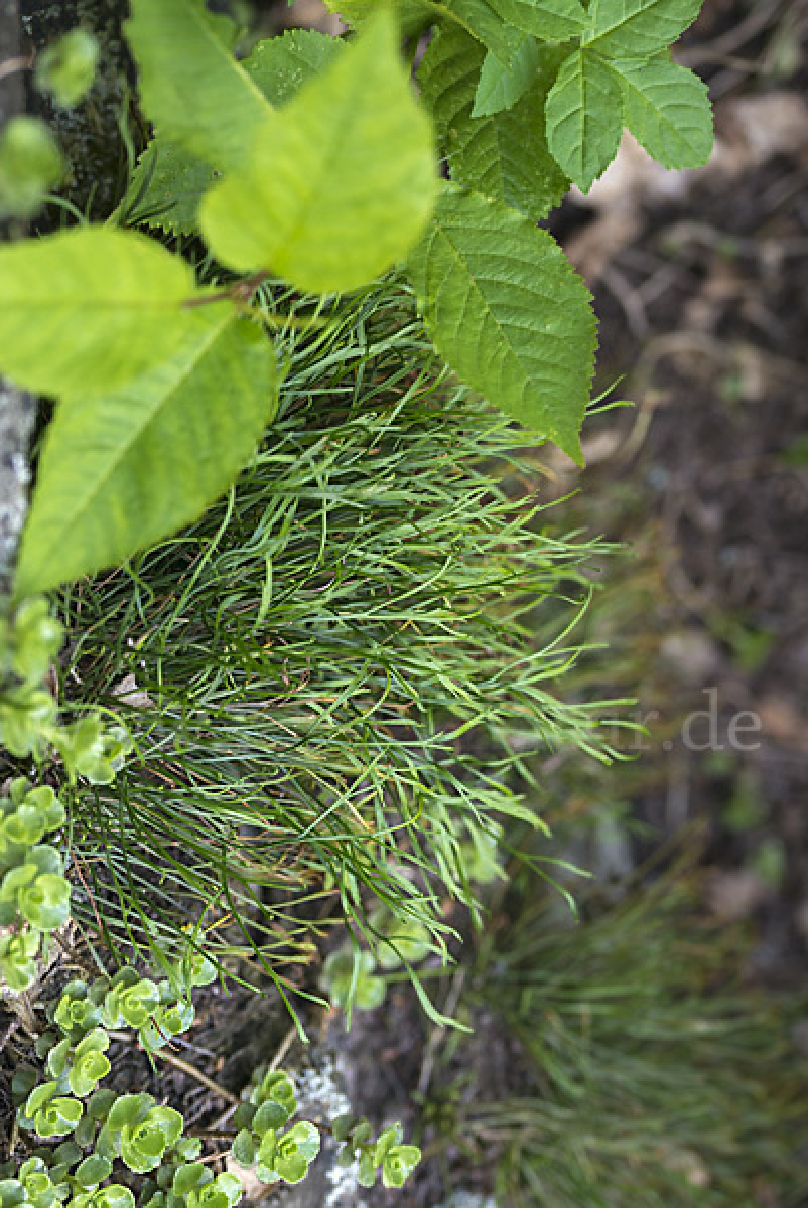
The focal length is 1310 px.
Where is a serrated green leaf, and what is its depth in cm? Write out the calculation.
Position in the image: (148, 451)
Edges: (17, 580), (264, 337)
Apparent span = sqrt((264 - 17)^2 + (580 - 337)^2) = 346 px
Actual span: about 5.7 cm
Distance = focal length * actual span / apparent span = 1310 * 5.7 / 346 = 21.6 cm
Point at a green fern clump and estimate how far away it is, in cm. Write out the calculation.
Position in the image: (329, 661)
Edges: (166, 939), (456, 389)
Apparent span = sqrt((456 - 166)^2 + (939 - 389)^2) = 622 px
Actual span: about 13.4 cm
Distance = focal length * actual span / apparent span = 1310 * 13.4 / 622 = 28.2 cm
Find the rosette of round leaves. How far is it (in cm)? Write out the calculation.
Position in the image: (140, 1132)
Edges: (97, 1148), (182, 1118)
Apparent span = sqrt((182 - 97)^2 + (1148 - 1118)^2) = 90 px
Actual span: about 1.8 cm
Distance = focal length * actual span / apparent span = 1310 * 1.8 / 90 = 26.2 cm
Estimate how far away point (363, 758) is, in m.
0.282
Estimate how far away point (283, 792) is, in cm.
29.1
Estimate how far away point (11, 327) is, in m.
0.203
